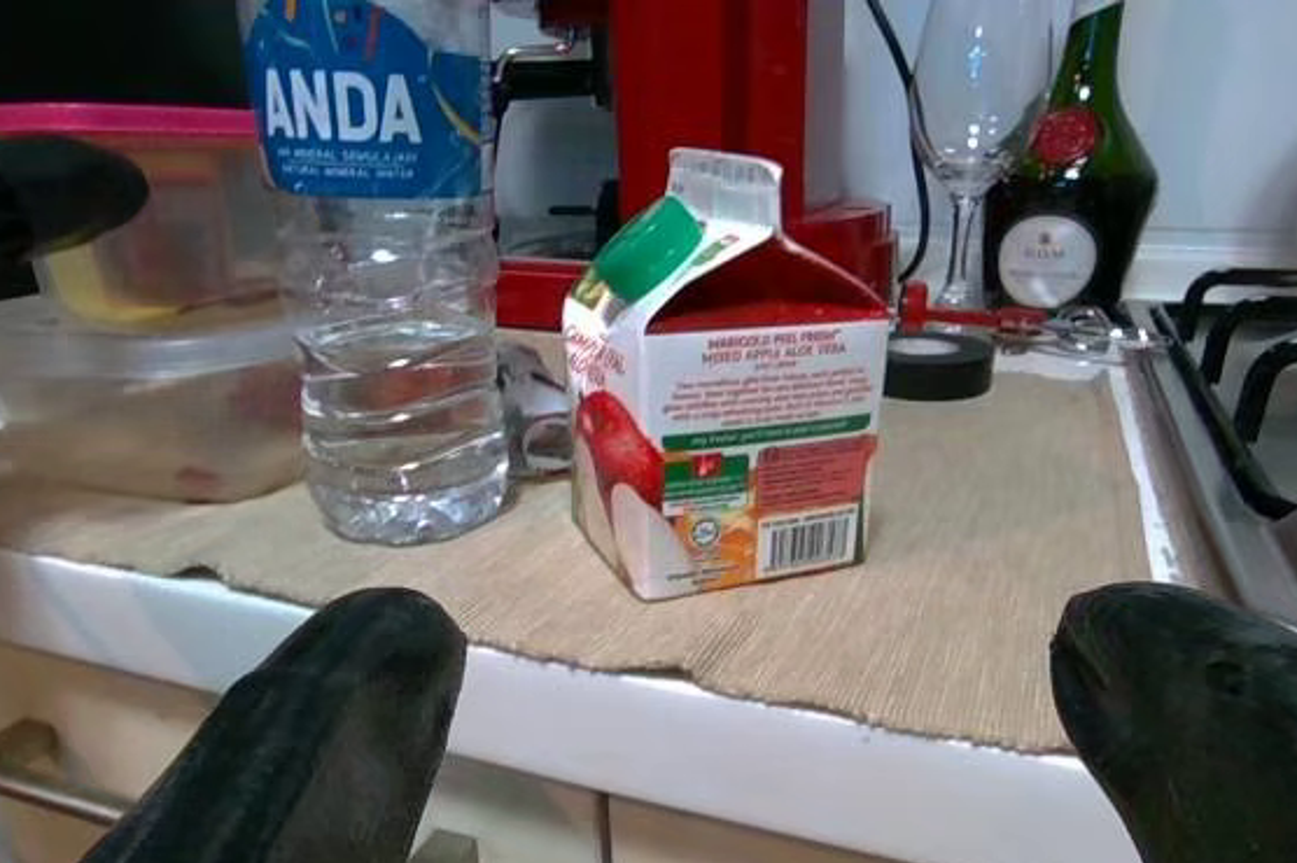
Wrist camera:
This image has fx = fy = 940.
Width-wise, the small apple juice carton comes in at 3.3 inches.
